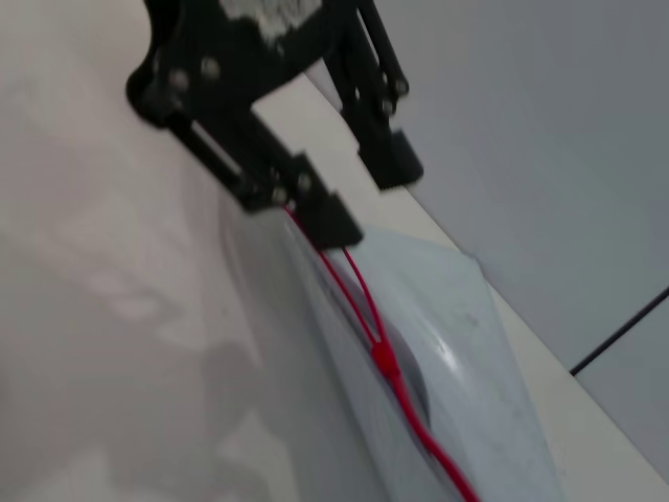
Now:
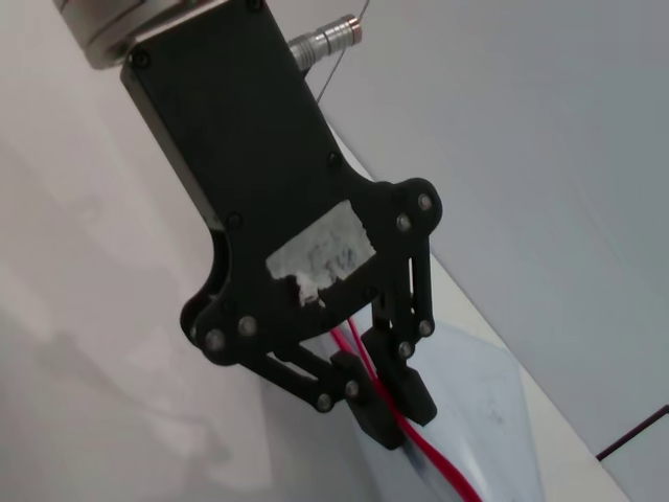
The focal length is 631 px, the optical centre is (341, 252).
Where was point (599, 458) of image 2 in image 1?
[572, 373]
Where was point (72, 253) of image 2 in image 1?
[11, 182]
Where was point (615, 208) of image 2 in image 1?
[580, 115]
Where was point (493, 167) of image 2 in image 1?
[457, 85]
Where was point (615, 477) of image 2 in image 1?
[588, 390]
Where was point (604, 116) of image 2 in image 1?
[566, 18]
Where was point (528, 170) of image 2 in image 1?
[491, 85]
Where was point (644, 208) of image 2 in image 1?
[609, 112]
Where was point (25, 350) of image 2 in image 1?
out of view
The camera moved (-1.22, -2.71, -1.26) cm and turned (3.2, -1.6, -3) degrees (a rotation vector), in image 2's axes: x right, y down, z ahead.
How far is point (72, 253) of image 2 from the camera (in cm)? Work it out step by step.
Match in image 1: (11, 182)
Lens distortion: small
With the camera's turn undone = (11, 182) rotated by (-3.2, 1.6, 3) degrees = (38, 202)
Disparity in y = 202 - 253 = -51 px
Pixels from centre = 202 - 252 = -50 px
Depth = (focal length · move down - pixels from centre · move ahead) / disparity = (631 · (-2.71) - (-50) · (-1.26)) / (-51) = (-1710.01 - 63) / (-51) = -1773.01 / (-51) = 34.8 cm
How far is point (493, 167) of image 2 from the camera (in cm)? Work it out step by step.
Match in image 1: (457, 85)
Lens distortion: small
With the camera's turn undone = (457, 85) rotated by (-3.2, 1.6, 3) degrees = (481, 128)
Disparity in y = 128 - 167 = -39 px
Pixels from centre = 128 - 252 = -124 px
Depth = (focal length · move down - pixels from centre · move ahead) / disparity = (631 · (-2.71) - (-124) · (-1.26)) / (-39) = (-1710.01 - 156.24) / (-39) = -1866.25 / (-39) = 47.9 cm
